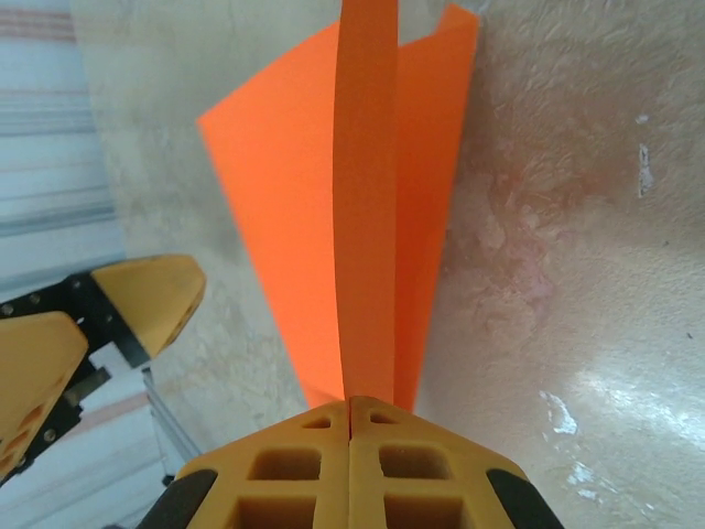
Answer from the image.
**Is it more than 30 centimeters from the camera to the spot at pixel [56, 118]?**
Yes

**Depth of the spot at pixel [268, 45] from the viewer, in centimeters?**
20.7 centimeters

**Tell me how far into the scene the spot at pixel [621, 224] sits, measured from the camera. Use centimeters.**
11.0 centimeters

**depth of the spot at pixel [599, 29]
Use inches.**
4.1 inches

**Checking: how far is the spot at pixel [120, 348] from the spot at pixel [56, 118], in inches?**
16.3 inches

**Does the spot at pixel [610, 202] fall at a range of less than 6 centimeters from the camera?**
No

